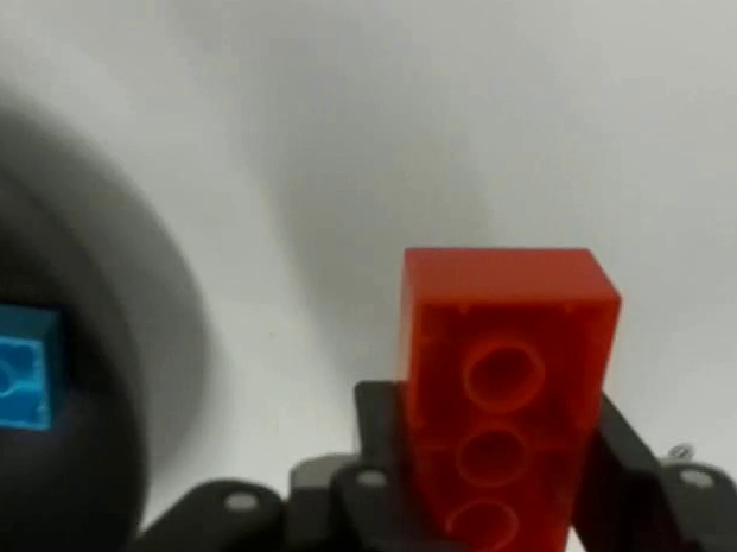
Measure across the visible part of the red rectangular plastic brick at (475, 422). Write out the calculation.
Physical size ≈ 3.3 cm
Edges: (404, 422), (595, 424)
Size in pixels = √((595 - 404)² + (424 - 422)²) = 191 px
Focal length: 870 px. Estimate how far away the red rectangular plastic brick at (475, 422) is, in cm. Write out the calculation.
Depth = focal length · physical size / size in pixels = 870 · 3.3 / 191 = 15.0 cm
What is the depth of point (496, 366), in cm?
14.5
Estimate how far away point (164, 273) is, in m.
0.26
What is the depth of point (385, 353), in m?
0.27
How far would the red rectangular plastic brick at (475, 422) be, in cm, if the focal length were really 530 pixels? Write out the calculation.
Depth = focal length · physical size / size in pixels = 530 · 3.3 / 191 = 9.2 cm
